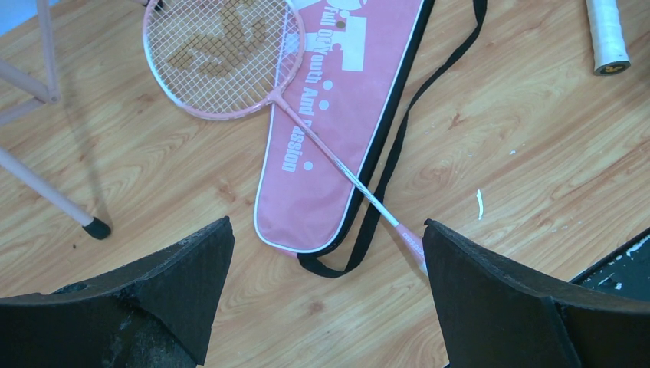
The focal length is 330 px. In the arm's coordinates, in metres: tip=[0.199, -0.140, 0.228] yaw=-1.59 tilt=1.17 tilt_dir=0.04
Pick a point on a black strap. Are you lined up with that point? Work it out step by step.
Black strap: at (310, 262)
Where the gripper would land if it went straight down: (357, 258)
Offset right in the image ≈ -0.050 m
Offset up in the image ≈ -0.005 m
Image right, in the arm's axes = (cos(yaw), sin(yaw)) = (cos(-1.59), sin(-1.59)) = (-0.019, -1.000)
Image up, in the arm's axes = (-sin(yaw), cos(yaw)) = (1.000, -0.019)
Move = offset right · image right + offset up · image up = -0.050 · (-0.019, -1.000) + (-0.005) · (1.000, -0.019) = (-0.004, 0.050) m
Target = tip + move = (0.199, -0.140) + (-0.004, 0.050) = (0.195, -0.090) m
Length of the move = √((-0.004)² + 0.050²) = 0.050 m
Lined up (within 0.02 m)? 0.050 ≥ 0.02, so no
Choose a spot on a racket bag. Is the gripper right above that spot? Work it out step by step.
Racket bag: at (364, 32)
Where the gripper would land if it went straight down: (357, 258)
Offset right in the image ≈ 0.014 m
Offset up in the image ≈ 0.272 m
Image right, in the arm's axes = (cos(yaw), sin(yaw)) = (cos(-1.59), sin(-1.59)) = (-0.019, -1.000)
Image up, in the arm's axes = (-sin(yaw), cos(yaw)) = (1.000, -0.019)
Move = offset right · image right + offset up · image up = 0.014 · (-0.019, -1.000) + 0.272 · (1.000, -0.019) = (0.272, -0.019) m
Target = tip + move = (0.199, -0.140) + (0.272, -0.019) = (0.471, -0.159) m
Length of the move = √(0.272² + (-0.019)²) = 0.273 m
Lined up (within 0.02 m)? 0.273 ≥ 0.02, so no
